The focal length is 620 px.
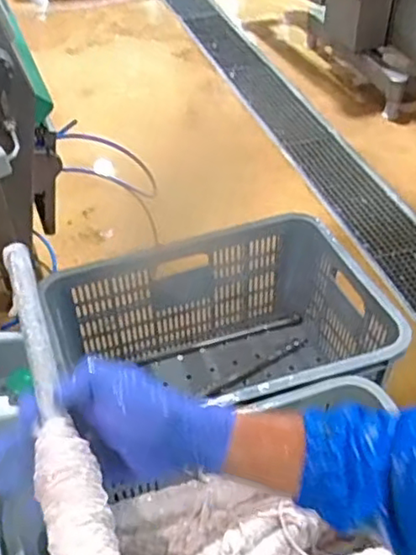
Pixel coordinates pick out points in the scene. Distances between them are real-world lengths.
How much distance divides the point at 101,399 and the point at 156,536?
496mm

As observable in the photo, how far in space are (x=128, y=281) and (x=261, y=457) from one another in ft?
2.298

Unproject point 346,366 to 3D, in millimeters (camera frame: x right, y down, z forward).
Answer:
(196, 126, 873)

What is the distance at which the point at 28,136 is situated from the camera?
1.684 metres

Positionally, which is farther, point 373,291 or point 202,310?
point 202,310

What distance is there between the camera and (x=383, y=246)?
2393mm

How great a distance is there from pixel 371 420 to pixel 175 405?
5.58 inches

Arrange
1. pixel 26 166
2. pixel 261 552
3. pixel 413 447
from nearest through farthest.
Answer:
pixel 413 447, pixel 261 552, pixel 26 166

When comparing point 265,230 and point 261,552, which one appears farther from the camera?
point 265,230

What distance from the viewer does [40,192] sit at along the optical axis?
185.9 centimetres

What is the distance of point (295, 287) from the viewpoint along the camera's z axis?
1245mm

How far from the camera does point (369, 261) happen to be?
7.595 feet

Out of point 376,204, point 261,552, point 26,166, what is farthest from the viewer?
point 376,204

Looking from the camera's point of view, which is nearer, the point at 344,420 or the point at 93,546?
the point at 93,546

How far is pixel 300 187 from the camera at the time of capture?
106.39 inches

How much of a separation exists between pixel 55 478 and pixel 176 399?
0.102 m

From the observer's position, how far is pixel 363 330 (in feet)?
3.475

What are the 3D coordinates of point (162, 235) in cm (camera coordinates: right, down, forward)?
(-19.6, -17.7, 265.9)

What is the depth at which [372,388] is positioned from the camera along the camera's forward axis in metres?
0.856

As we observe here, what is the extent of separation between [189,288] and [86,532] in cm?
81.2

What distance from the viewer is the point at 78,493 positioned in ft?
1.260

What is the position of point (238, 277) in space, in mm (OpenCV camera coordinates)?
(58, 1, 1189)

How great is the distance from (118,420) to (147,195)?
2.306 metres
